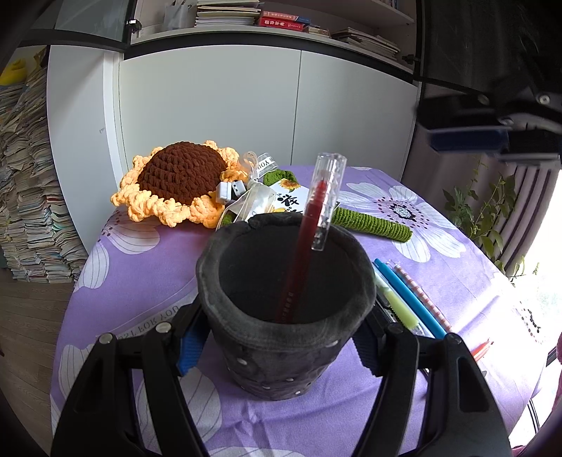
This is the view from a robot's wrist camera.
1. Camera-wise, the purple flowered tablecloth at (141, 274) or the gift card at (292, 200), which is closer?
The purple flowered tablecloth.
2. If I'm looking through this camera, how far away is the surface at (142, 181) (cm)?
~23.2 centimeters.
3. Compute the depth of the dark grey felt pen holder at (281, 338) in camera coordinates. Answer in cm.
~5.8 centimeters.
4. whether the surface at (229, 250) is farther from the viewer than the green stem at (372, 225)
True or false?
False.
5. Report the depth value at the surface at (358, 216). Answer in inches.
~10.2 inches.
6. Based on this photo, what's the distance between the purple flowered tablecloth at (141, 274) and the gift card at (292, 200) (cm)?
~19.1 centimeters.
